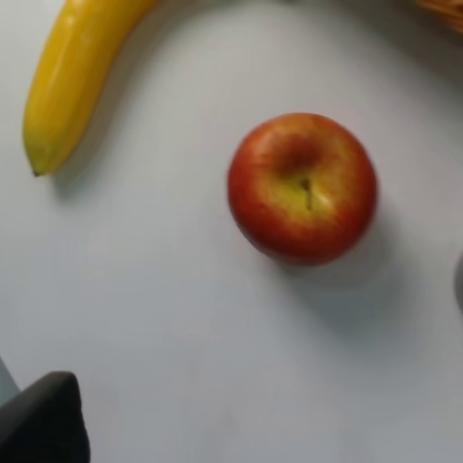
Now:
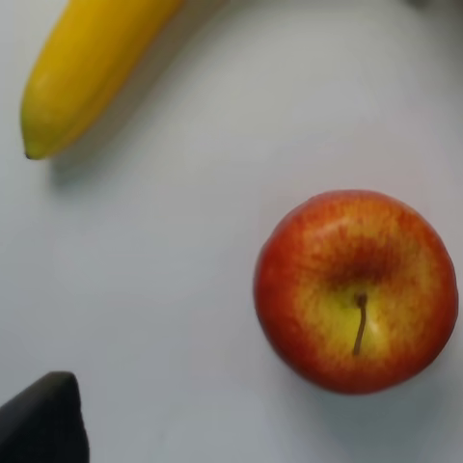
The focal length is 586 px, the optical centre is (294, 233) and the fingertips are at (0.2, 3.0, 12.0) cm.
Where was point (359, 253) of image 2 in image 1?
[291, 145]
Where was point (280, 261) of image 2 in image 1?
[240, 169]
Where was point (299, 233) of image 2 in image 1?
[248, 146]
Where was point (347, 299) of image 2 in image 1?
[296, 184]
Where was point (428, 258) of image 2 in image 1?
[341, 138]
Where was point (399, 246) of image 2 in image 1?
[318, 135]
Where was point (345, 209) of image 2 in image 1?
[275, 122]
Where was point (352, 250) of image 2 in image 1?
[286, 144]
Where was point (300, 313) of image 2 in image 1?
[264, 198]
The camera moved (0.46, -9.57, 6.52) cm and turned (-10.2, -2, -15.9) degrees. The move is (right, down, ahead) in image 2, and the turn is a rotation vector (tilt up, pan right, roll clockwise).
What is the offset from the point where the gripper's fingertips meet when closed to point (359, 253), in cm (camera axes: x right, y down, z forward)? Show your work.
In image 1: (291, 145)
Lens distortion: small
With the camera's turn undone = (291, 145) rotated by (10.2, 2, 15.9) degrees = (352, 41)
Shift in y = 41 - 253 = -212 px
Pixels from centre = 41 - 233 = -192 px
Depth = (focal length · move down - pixels from centre · move ahead) / shift = (586 · (-9.57) - (-192) · 6.52) / (-212) = (-5608.02 - (-1251.84)) / (-212) = -4356.18 / (-212) = 20.5 cm
Right of the camera = (x - centre x) · depth / focal length = (359 - 294) · 20.5 / 586 = 2.3 cm
Down from the camera = (y - centre y) · depth / focal length = (253 - 233) · 20.5 / 586 = 0.7 cm
Offset = (right, down, depth) - fingertips = (2.3, 0.7, 20.5) - (0.2, 3.0, 12.0) = (2.1, -2.3, 8.5) cm
Would the fingertips close on that exact spot? no
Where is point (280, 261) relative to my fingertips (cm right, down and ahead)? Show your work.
In image 1: (240, 169)
Lens distortion: small
With the camera's turn undone = (240, 169) rotated by (10.2, 2, 15.9) degrees = (294, 52)
Shift in y = 52 - 261 = -209 px
Pixels from centre = 52 - 233 = -181 px
Depth = (focal length · move down - pixels from centre · move ahead) / shift = (586 · (-9.57) - (-181) · 6.52) / (-209) = (-5608.02 - (-1180.12)) / (-209) = -4427.9 / (-209) = 21.2 cm
Right of the camera = (x - centre x) · depth / focal length = (280 - 294) · 21.2 / 586 = -0.5 cm
Down from the camera = (y - centre y) · depth / focal length = (261 - 233) · 21.2 / 586 = 1.0 cm
Offset = (right, down, depth) - fingertips = (-0.5, 1.0, 21.2) - (0.2, 3.0, 12.0) = (-0.7, -2.0, 9.2) cm
Would the fingertips close on that exact spot? no
